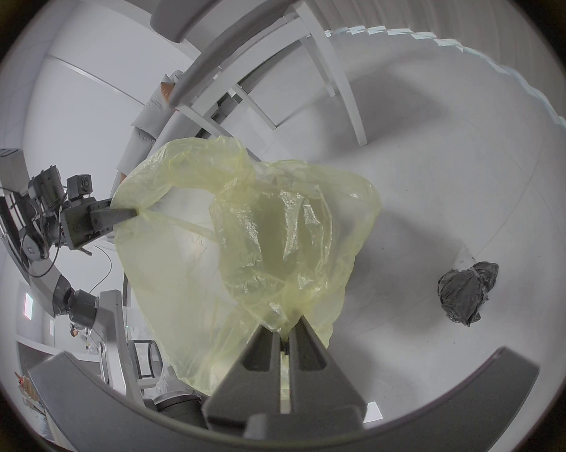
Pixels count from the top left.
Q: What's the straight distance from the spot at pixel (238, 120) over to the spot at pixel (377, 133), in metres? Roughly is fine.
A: 1.07
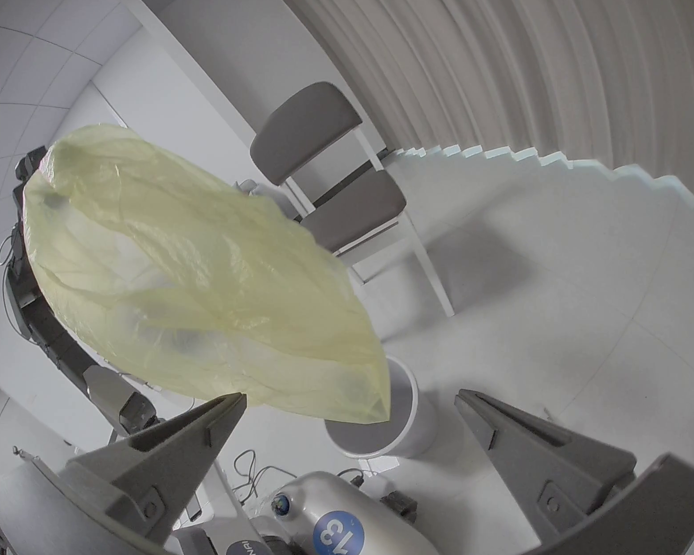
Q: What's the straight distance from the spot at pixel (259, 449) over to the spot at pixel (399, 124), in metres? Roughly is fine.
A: 2.54
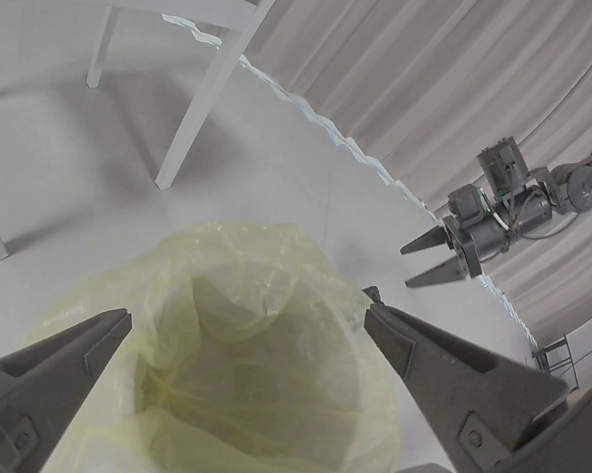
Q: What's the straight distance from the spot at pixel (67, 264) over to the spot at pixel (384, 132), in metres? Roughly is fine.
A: 1.45
